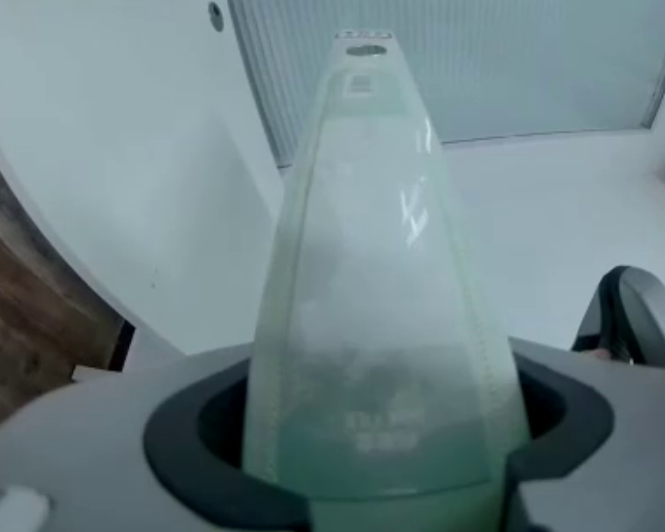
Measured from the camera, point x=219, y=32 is 40.4 centimeters away.
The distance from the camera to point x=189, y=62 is 34.4 centimeters.
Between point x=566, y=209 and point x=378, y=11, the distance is 95.6 centimeters.
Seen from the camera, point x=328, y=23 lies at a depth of 46.6 centimeters.
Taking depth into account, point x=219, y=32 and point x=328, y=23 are 25.2 centimeters apart.
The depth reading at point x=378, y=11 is 42.9 centimeters.
